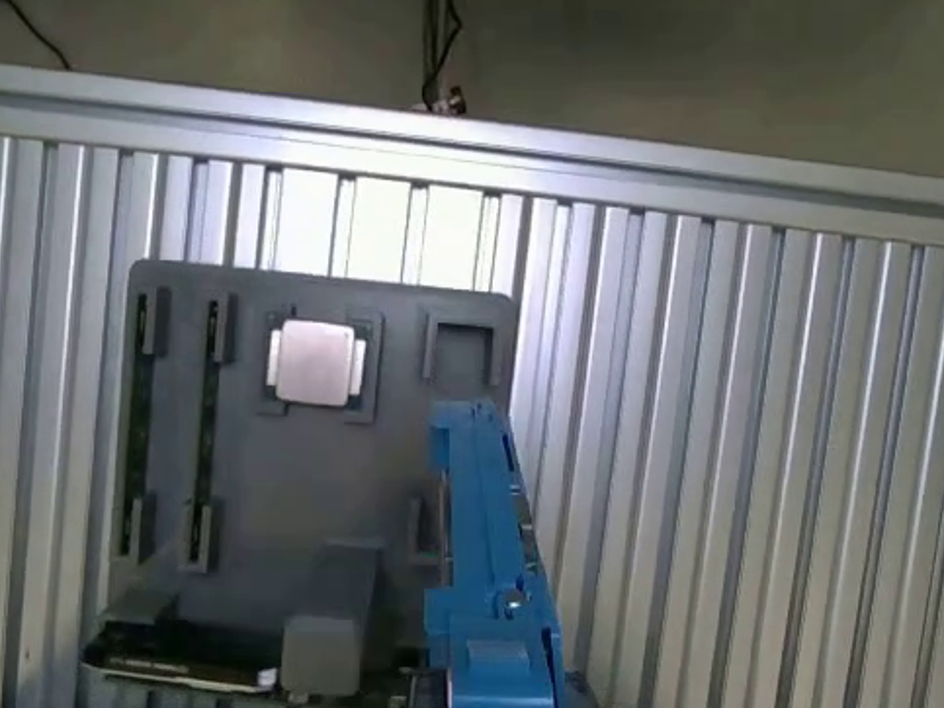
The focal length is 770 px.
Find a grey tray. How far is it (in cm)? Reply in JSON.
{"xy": [233, 484], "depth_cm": 40.9}
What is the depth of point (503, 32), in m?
1.229
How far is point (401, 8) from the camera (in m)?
1.226
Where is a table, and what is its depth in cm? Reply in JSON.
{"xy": [790, 464], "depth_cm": 42.8}
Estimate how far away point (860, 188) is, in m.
0.422
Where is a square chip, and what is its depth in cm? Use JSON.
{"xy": [315, 362], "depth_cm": 39.4}
